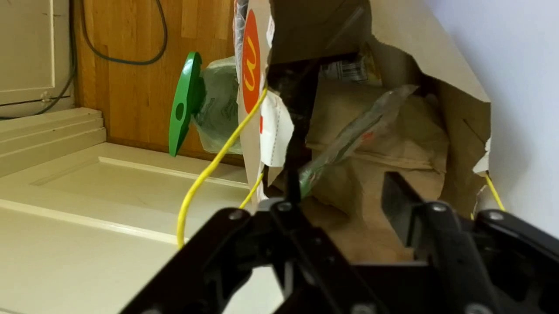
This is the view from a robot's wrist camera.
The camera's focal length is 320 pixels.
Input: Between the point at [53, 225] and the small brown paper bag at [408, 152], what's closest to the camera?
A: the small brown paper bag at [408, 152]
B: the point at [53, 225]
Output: A
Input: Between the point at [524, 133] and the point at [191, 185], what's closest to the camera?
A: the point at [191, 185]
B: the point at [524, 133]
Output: B
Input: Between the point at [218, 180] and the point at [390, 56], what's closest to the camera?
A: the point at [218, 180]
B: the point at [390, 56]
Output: B
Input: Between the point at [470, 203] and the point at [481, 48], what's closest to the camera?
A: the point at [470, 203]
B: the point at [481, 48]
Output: A
